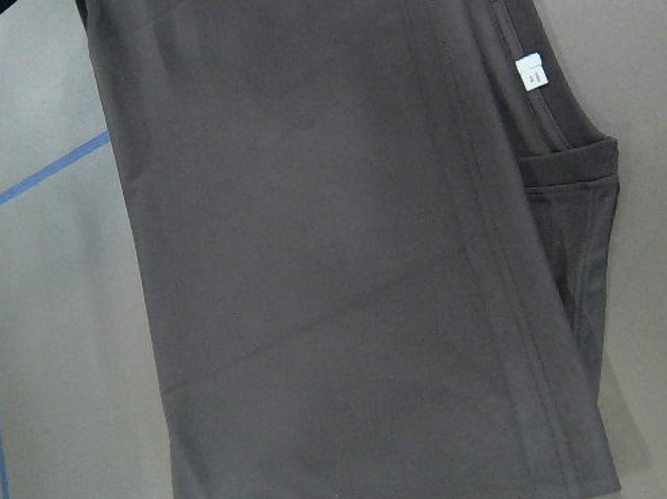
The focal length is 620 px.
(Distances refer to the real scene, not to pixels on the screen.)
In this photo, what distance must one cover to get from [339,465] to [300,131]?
21.6cm

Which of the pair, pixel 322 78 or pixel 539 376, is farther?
pixel 322 78

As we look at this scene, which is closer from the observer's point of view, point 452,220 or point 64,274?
point 452,220

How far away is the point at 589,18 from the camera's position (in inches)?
12.66

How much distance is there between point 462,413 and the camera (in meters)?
0.35

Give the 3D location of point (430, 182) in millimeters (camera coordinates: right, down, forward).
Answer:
(57, -40, 366)

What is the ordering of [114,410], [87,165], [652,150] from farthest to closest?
[87,165]
[114,410]
[652,150]

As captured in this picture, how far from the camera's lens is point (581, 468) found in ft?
1.04

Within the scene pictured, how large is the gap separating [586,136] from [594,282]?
76mm

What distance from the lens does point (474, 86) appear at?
0.35 m

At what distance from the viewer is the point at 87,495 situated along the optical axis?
52.0cm

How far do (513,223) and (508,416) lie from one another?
104 mm

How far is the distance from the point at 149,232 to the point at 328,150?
174 millimetres

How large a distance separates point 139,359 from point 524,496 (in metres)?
0.30

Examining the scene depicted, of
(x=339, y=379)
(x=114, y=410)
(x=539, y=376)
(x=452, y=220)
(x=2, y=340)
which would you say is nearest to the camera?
(x=539, y=376)

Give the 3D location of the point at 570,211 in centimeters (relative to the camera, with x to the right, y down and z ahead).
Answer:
(12.5, -2.0, 32.3)

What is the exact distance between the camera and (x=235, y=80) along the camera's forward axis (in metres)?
0.45

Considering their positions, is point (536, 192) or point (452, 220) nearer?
point (536, 192)

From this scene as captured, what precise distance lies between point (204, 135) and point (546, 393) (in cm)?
29.7

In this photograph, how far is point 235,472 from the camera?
436 mm

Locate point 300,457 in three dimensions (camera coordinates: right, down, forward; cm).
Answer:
(-2.1, 13.3, 40.7)

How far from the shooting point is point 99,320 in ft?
1.71

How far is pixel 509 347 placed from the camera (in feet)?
1.11
